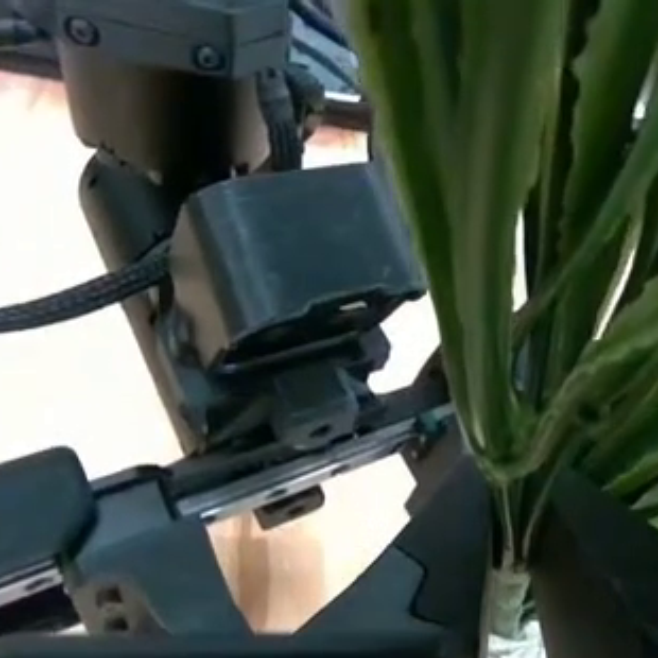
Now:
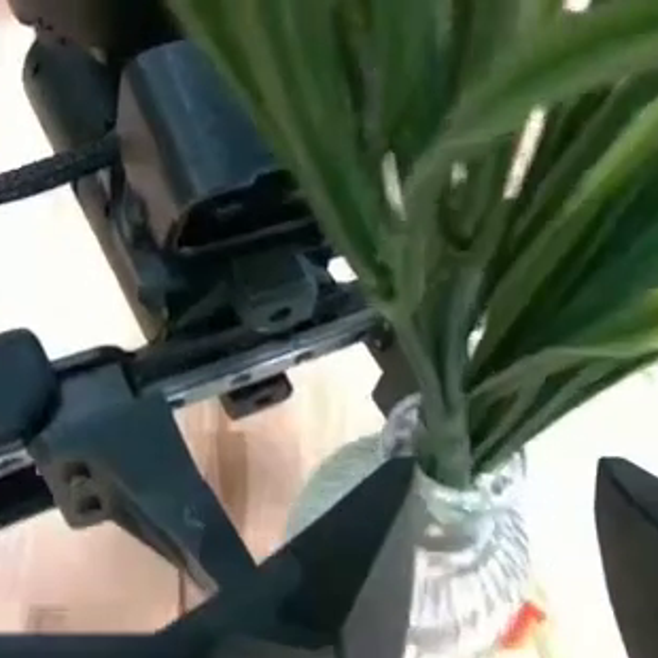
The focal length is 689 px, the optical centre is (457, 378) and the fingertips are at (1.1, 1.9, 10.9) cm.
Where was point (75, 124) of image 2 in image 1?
[124, 235]
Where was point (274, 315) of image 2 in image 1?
[314, 432]
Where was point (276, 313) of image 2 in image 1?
[316, 430]
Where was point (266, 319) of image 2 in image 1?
[305, 436]
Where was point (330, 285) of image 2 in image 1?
[369, 398]
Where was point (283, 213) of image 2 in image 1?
[327, 331]
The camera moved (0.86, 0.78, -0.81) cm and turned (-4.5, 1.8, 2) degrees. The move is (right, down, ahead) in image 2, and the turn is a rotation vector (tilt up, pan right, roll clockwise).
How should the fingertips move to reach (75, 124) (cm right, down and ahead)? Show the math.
Match in image 1: (124, 235)
Lens distortion: too large to triangulate
Depth by eye ≈ 19.8 cm
Right of the camera ≈ -11.1 cm
Down from the camera ≈ -7.4 cm
Offset = (right, down, depth) - fingertips = (-11.1, -7.4, 19.8) - (1.1, 1.9, 10.9) = (-12.2, -9.3, 8.9) cm
Between the fingers? no
